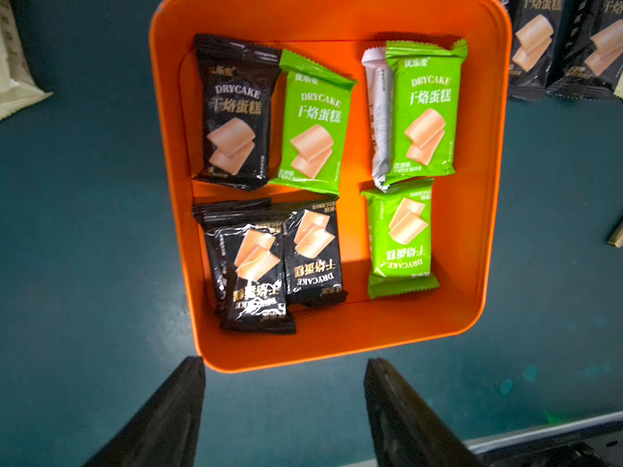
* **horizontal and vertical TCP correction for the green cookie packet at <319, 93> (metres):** 0.02 right and 0.08 up
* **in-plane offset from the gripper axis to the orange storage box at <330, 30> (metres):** 0.03 right and 0.12 up
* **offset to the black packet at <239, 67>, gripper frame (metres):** 0.03 left, 0.10 up and 0.12 forward
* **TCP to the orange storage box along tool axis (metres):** 0.13
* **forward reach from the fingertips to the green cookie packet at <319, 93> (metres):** 0.12
